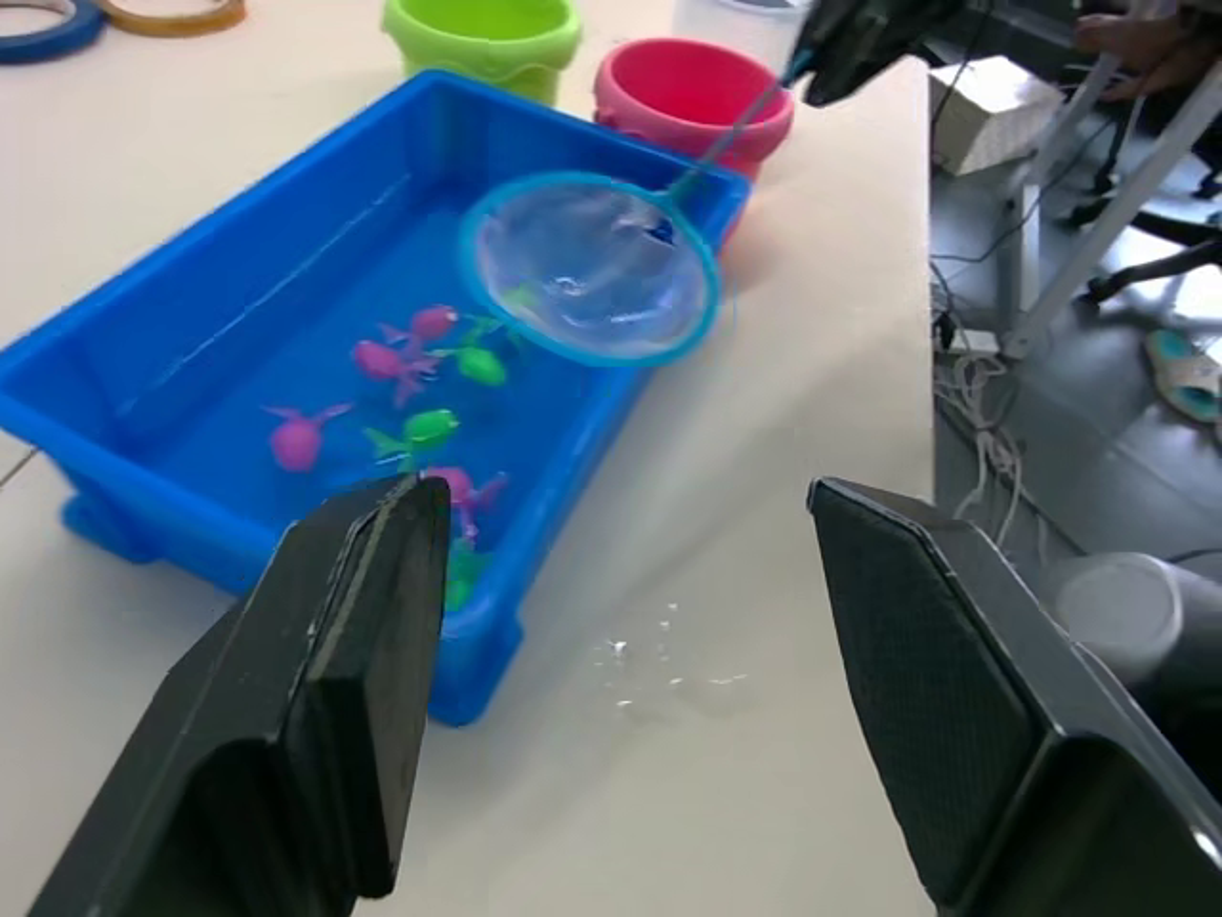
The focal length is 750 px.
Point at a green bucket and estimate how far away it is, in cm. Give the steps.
Location: (516, 46)
Opposite edges: (401, 52), (573, 52)
Size in the image = 573 − 401 = 172 px
Actual size ≈ 9.8 cm
Depth = focal length × actual size ÷ size in the image = 750 × 9.8 ÷ 172 = 42.7 cm
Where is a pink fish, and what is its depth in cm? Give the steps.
Location: (294, 440)
Opposite edges: (308, 418), (310, 469)
Size in the image = √((310 − 308)² + (469 − 418)²) = 51 px
Actual size ≈ 2.2 cm
Depth = focal length × actual size ÷ size in the image = 750 × 2.2 ÷ 51 = 32.4 cm
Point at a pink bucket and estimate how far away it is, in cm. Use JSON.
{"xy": [684, 75], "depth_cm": 45.9}
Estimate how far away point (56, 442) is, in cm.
23.4
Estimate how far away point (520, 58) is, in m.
0.413
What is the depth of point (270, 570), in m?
0.067
